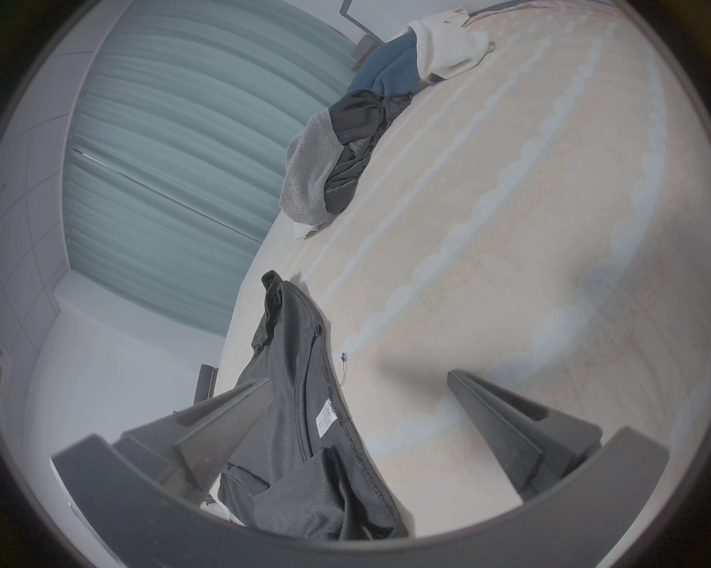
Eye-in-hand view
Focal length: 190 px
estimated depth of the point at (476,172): 4.5 in
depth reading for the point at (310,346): 7.7 in
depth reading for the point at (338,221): 10.7 in
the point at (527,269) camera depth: 2.9 in
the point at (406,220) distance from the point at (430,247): 1.7 in
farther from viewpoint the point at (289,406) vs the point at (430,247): the point at (289,406)
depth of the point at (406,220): 6.2 in
